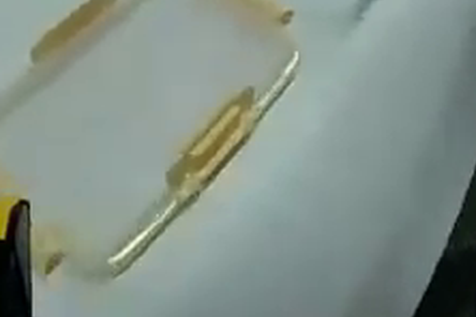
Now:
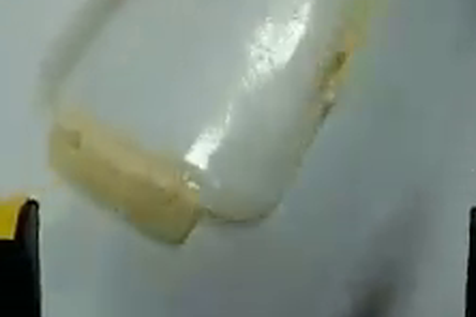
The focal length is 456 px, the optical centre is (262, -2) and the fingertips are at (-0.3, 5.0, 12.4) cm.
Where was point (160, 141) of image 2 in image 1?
[46, 194]
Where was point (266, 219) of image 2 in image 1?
[115, 275]
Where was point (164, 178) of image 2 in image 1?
[42, 222]
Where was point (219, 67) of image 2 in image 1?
[107, 149]
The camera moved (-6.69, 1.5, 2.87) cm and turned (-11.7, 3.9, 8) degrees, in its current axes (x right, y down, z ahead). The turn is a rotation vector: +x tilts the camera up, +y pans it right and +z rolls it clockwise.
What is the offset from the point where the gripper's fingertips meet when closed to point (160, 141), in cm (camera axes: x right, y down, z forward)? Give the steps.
Same point in image 1: (46, 194)
Lens distortion: too large to triangulate
Depth by eye ≈ 16.9 cm
Right of the camera ≈ -4.0 cm
Down from the camera ≈ 5.6 cm
Offset = (right, down, depth) - fingertips = (-4.0, 5.6, 16.9) - (-0.3, 5.0, 12.4) = (-3.7, 0.6, 4.5) cm
Would closing now pinch that exact spot? no
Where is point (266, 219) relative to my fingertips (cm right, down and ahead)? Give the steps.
Same point in image 1: (115, 275)
Lens distortion: too large to triangulate
Depth by eye ≈ 16.0 cm
Right of the camera ≈ 0.2 cm
Down from the camera ≈ 8.5 cm
Offset = (right, down, depth) - fingertips = (0.2, 8.5, 16.0) - (-0.3, 5.0, 12.4) = (0.5, 3.5, 3.6) cm
Would closing now pinch that exact spot? no
